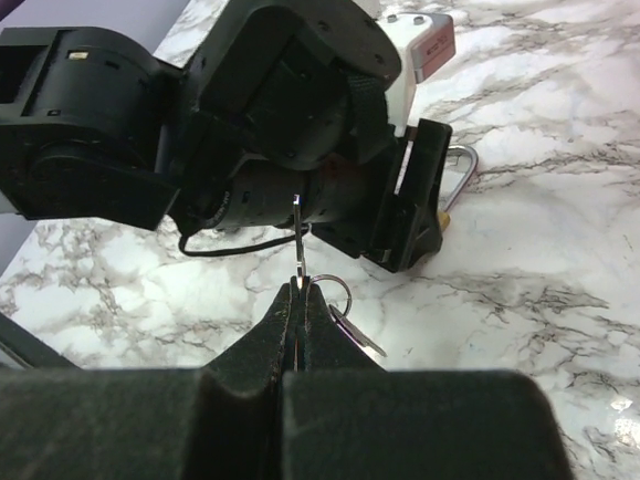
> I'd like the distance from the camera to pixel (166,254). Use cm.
52.3 centimetres
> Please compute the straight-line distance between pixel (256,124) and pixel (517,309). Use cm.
22.9 centimetres
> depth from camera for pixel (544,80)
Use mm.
387 millimetres
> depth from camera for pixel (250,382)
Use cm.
6.9 centimetres
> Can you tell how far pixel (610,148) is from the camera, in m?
0.329 metres
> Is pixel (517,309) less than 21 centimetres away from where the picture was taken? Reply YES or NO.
NO
